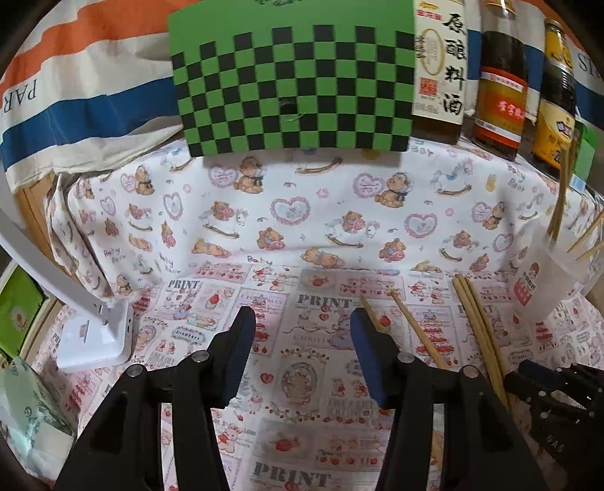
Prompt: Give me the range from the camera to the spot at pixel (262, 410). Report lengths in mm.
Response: 145 mm

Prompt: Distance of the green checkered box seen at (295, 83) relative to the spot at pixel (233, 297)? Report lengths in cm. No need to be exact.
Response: 21 cm

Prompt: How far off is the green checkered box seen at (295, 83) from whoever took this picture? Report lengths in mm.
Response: 123 mm

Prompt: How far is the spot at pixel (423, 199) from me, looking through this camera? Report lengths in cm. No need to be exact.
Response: 19 cm

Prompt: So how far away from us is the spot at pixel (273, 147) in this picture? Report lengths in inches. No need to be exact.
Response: 6 in

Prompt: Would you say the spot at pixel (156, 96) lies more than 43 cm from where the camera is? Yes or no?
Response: no

